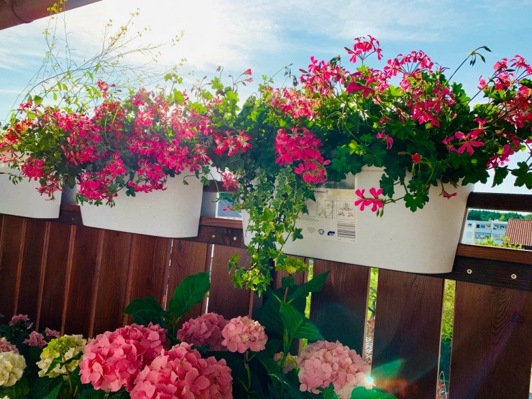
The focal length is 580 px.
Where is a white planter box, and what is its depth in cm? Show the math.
Location: (381, 234)
Opposite edges: (244, 226), (459, 230)
Span in the image = sqrt((459 - 244)^2 + (230 - 226)^2) = 215 px
Actual span ≈ 48.9 cm
Distance = focal length * actual span / span in the image = 580 * 48.9 / 215 = 131.9 cm
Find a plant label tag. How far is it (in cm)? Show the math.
Location: (331, 212)
Opposite edges: (316, 238), (354, 176)
Span in the image = sqrt((354 - 316)^2 + (238 - 176)^2) = 73 px
Actual span ≈ 17.5 cm
Distance = focal length * actual span / span in the image = 580 * 17.5 / 73 = 139.0 cm
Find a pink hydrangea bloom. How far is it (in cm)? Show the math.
Location: (121, 356)
Opposite edges: (81, 380), (164, 329)
Span in the image = sqrt((164 - 81)^2 + (380 - 329)^2) = 97 px
Actual span ≈ 21.3 cm
Distance = focal length * actual span / span in the image = 580 * 21.3 / 97 = 127.4 cm
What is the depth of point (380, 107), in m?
1.231
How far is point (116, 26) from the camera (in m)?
2.081
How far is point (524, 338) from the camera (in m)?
1.301
